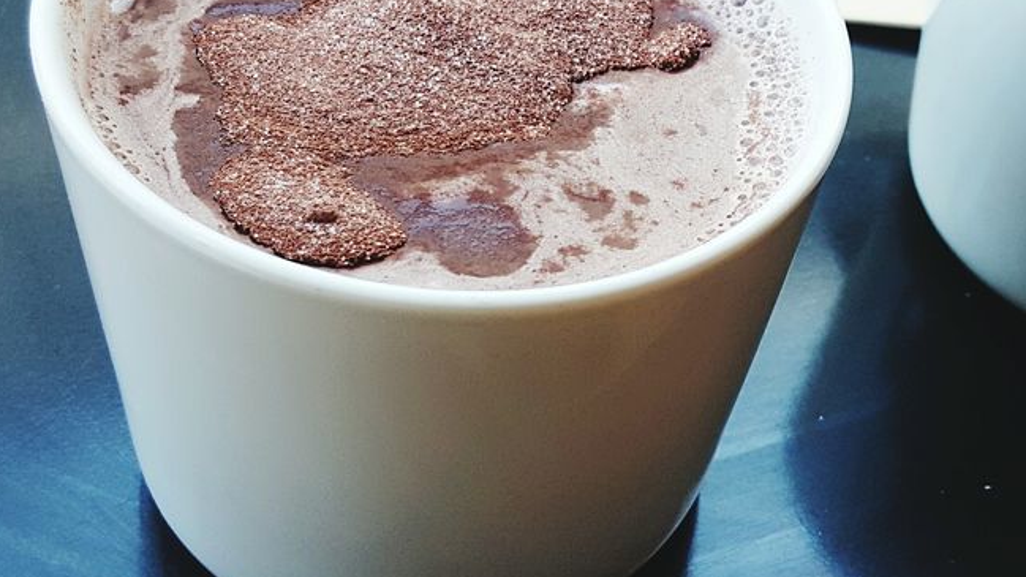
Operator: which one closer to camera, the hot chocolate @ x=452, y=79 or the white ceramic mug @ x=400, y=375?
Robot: The white ceramic mug, it seems.
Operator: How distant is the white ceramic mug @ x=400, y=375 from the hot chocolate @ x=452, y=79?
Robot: Straight line: 5.4 centimetres.
